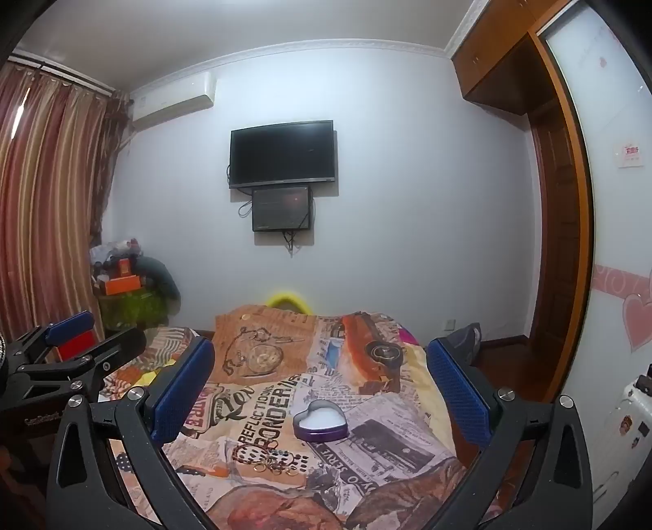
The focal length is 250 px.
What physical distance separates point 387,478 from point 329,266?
1437 mm

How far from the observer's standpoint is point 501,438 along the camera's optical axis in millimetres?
44

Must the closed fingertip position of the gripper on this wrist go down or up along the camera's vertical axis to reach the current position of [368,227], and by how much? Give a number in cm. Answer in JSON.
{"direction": "up", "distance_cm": 30.8}

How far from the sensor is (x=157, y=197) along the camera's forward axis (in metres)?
1.678

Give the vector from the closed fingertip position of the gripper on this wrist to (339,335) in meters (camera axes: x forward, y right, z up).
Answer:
(0.842, 0.088, -0.224)

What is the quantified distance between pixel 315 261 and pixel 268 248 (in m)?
0.326

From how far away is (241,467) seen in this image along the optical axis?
0.293m

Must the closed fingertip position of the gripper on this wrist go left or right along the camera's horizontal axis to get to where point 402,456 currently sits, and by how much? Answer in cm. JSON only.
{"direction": "right", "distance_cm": 13.3}

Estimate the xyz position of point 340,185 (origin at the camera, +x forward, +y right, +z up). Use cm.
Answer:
(157.0, 15.4, 54.3)

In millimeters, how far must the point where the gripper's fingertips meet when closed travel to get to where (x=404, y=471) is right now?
318

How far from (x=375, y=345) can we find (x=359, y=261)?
83.6 centimetres

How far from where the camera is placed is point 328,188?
1579 millimetres

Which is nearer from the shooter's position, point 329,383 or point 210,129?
point 329,383

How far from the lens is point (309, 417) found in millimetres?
419

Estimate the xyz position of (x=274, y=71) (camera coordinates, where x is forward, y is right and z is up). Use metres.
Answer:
(1.468, -0.329, 1.512)

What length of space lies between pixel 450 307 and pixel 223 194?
1820 millimetres

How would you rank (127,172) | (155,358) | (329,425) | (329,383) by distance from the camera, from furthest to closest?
(127,172) > (155,358) > (329,383) > (329,425)

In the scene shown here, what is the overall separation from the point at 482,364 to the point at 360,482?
5.693ft

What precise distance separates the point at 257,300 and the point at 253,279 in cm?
15.3

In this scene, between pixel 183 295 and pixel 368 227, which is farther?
pixel 183 295

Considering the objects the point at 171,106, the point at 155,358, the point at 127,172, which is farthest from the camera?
the point at 127,172

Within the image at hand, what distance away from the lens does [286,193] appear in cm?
153.4

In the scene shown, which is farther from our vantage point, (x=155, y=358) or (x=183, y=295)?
(x=183, y=295)

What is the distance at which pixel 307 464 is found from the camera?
0.313 m

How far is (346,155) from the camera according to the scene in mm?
1537

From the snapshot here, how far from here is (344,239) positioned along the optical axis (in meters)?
1.622

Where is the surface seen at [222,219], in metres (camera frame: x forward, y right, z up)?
(1.664, -0.663, 0.352)
